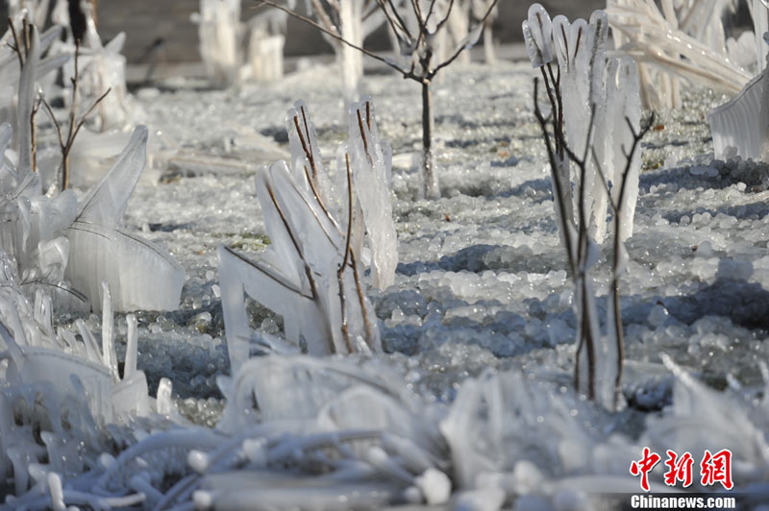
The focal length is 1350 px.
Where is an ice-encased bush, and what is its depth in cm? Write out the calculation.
Location: (318, 243)
Edge pixels: (274, 347), (359, 105)
Size in pixels = √((359 - 274)² + (347 - 105)²) = 256 px
True size ≈ 43.1 cm
Depth = focal length × true size / size in pixels = 1350 × 43.1 / 256 = 227.3 cm
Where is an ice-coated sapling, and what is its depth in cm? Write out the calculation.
Location: (591, 176)
Edge pixels: (580, 23), (608, 406)
Size in pixels = √((608 - 580)² + (406 - 23)²) = 384 px
True size ≈ 73.6 cm
Depth = focal length × true size / size in pixels = 1350 × 73.6 / 384 = 258.7 cm
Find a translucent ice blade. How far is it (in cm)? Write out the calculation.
Location: (373, 192)
Edge pixels: (359, 104), (386, 286)
Size in pixels = √((386 - 359)² + (286 - 104)²) = 184 px
True size ≈ 34.1 cm
Depth = focal length × true size / size in pixels = 1350 × 34.1 / 184 = 250.2 cm
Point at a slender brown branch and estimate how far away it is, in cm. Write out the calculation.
Location: (346, 255)
Edge pixels: (348, 156), (348, 350)
Size in pixels = 350 - 156 = 194 px
True size ≈ 31.4 cm
Depth = focal length × true size / size in pixels = 1350 × 31.4 / 194 = 218.5 cm
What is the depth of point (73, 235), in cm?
266.1
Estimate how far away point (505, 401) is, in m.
1.862
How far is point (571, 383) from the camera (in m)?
2.007
